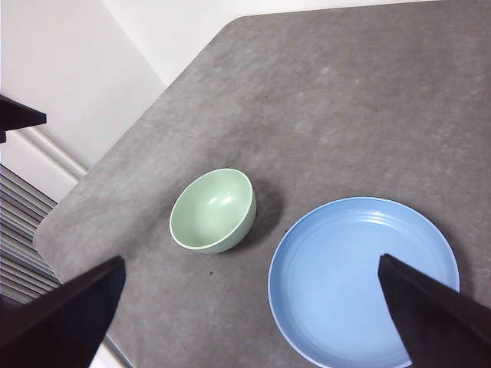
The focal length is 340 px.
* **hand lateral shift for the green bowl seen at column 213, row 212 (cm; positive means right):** -6.1
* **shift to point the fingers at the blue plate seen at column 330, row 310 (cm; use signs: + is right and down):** [+8.6, +19.7]
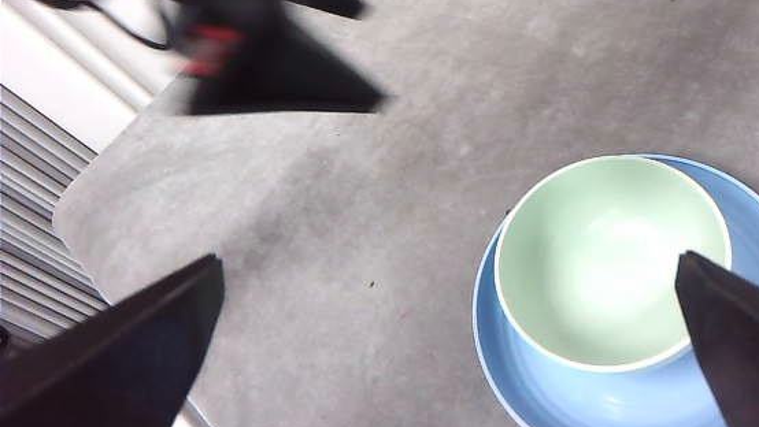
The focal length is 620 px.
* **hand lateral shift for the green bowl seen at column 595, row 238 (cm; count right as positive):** +9.9
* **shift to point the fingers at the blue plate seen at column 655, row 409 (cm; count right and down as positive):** [+11.5, +20.4]
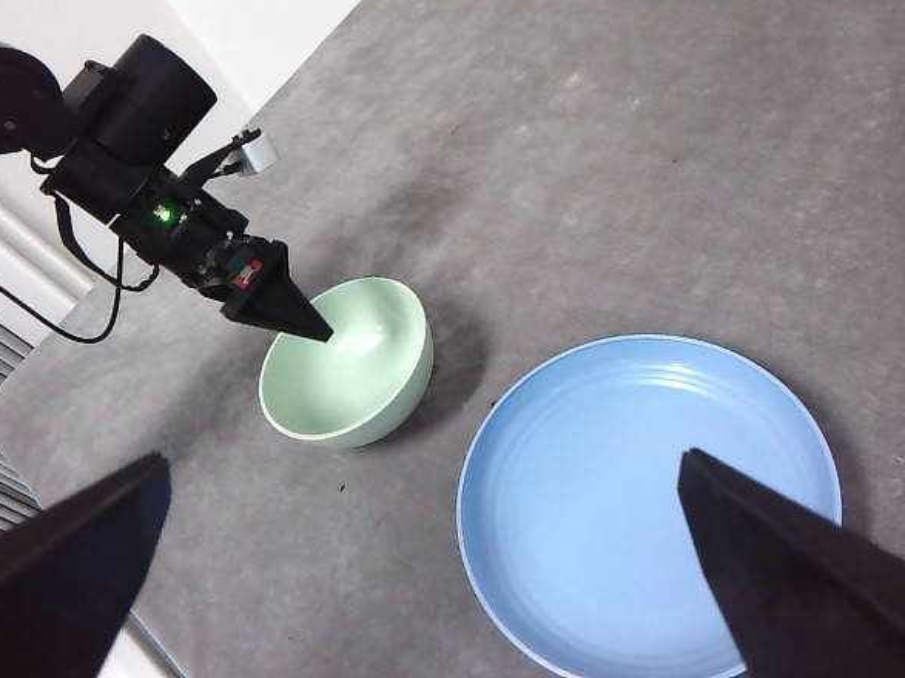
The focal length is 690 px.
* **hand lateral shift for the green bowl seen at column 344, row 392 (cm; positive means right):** -6.1
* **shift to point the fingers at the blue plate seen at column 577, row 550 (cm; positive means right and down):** [+8.4, +19.3]
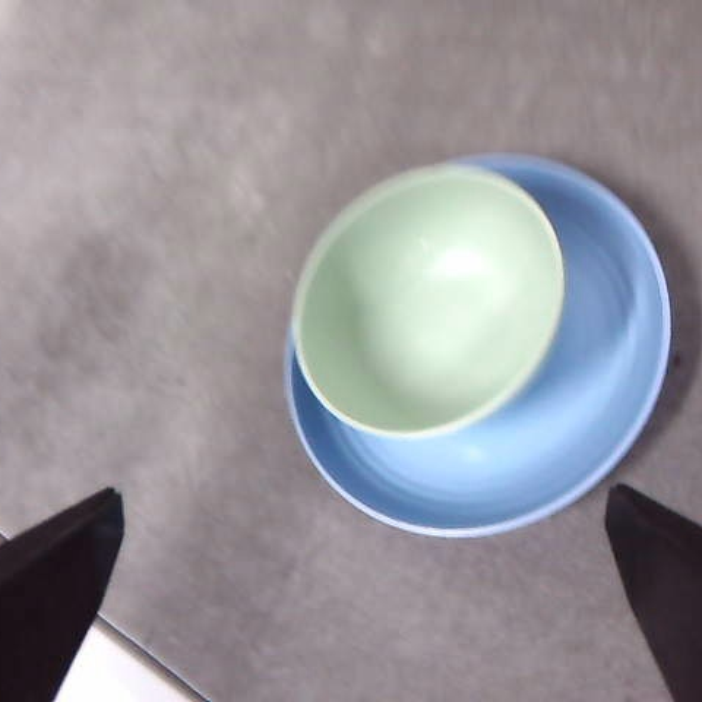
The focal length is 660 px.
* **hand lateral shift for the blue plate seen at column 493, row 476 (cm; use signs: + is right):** +6.2
